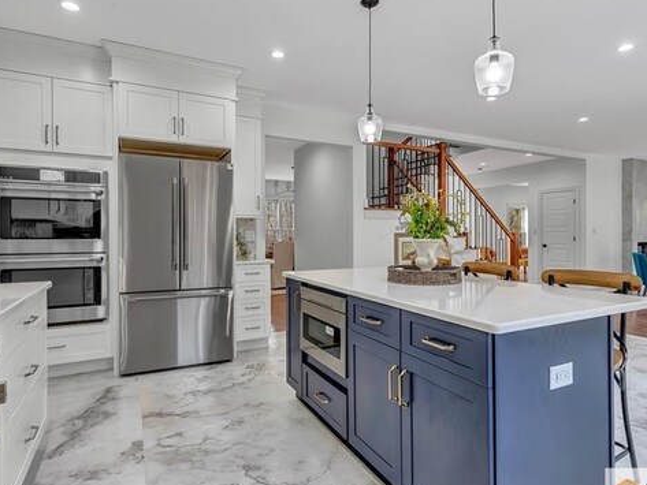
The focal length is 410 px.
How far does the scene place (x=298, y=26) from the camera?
10.2ft

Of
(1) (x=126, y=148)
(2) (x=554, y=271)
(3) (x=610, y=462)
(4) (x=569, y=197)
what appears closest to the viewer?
(3) (x=610, y=462)

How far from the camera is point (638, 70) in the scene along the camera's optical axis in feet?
12.5

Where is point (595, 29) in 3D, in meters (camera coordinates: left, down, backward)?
(-2.10, -1.64, -3.06)

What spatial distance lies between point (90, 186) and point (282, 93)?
7.17 ft

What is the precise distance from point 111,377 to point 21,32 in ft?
9.19

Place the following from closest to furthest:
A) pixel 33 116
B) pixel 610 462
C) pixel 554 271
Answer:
pixel 610 462 < pixel 554 271 < pixel 33 116

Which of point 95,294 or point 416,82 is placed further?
point 416,82

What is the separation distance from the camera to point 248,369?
3.67m

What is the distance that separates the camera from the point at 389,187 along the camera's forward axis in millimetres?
6479

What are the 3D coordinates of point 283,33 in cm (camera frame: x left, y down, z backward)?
(30, -164, -323)

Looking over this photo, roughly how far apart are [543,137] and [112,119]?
245 inches

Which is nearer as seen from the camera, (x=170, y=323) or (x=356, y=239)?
(x=170, y=323)

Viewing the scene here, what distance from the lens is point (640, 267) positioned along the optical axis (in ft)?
22.4

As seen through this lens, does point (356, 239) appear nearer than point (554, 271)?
No

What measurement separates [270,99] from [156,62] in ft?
4.77

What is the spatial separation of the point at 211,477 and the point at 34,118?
3022 mm

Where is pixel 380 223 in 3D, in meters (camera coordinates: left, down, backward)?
(-0.81, -0.27, -5.69)

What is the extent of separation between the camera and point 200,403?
116 inches

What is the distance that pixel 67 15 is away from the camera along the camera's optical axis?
118 inches

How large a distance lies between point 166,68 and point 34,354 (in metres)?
2.56

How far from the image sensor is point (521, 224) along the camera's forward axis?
42.6ft

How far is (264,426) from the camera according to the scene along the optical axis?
256 cm
